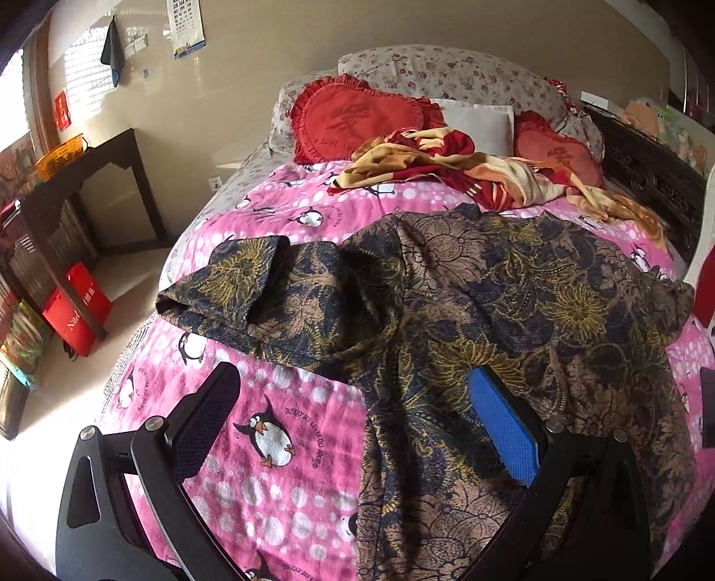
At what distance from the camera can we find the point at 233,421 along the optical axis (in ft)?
0.66

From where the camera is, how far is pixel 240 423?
0.20 meters

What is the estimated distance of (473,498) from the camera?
0.15m

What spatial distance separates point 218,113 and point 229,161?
0.28 meters

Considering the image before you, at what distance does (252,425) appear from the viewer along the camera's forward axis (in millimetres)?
200

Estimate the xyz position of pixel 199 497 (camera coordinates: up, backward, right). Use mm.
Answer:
(-164, -147, -124)

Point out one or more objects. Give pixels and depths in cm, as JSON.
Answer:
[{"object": "bed", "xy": [313, 215], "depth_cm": 36.0}, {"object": "dark flowered shirt", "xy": [492, 286], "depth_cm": 28.3}, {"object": "pink penguin blanket", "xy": [277, 483], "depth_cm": 17.2}]

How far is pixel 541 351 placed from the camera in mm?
235

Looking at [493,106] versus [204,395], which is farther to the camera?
[493,106]

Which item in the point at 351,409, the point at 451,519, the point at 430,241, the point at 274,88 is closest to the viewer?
the point at 451,519

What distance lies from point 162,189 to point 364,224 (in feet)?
5.16

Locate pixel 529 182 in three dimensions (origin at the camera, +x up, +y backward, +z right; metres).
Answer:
(0.183, -0.365, 0.292)

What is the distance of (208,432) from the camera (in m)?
0.08

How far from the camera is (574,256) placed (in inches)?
10.76

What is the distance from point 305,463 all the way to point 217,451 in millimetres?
75

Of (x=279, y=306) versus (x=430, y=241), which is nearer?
(x=279, y=306)

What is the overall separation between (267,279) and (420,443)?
207mm

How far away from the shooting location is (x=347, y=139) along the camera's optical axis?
25.97 inches
